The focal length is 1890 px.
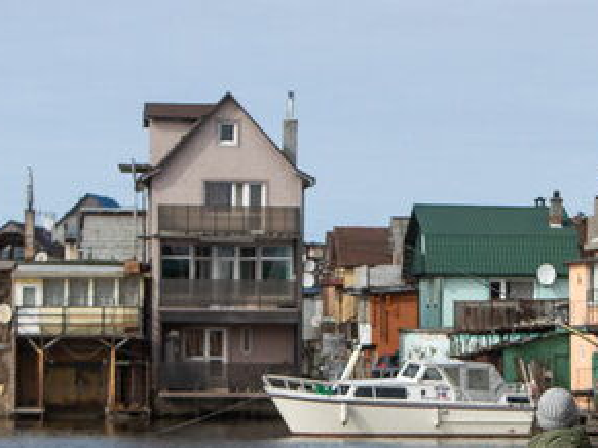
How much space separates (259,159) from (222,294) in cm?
636

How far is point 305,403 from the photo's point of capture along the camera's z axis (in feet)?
211

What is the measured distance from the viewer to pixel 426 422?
210 feet

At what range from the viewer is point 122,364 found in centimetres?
7806

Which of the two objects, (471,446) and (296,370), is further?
(296,370)

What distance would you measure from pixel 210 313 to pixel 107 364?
599cm

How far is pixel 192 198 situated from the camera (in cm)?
7787

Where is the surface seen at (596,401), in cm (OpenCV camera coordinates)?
(1065, 635, 6690)

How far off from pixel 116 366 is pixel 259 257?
7.39m

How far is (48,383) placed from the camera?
79.1 m

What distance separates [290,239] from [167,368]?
292 inches

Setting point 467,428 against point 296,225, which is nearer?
point 467,428

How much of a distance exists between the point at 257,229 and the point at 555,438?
6626 cm

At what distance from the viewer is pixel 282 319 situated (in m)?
76.0

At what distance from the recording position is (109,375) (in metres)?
78.4

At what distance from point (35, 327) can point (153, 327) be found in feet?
15.5

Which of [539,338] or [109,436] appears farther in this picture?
[539,338]

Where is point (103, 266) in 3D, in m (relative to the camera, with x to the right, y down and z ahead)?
(-8.04, 1.75, 78.39)

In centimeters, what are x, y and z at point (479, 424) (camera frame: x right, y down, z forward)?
(615, 682, 6386)

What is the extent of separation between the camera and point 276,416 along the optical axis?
252 feet

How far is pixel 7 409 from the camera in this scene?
77601 mm
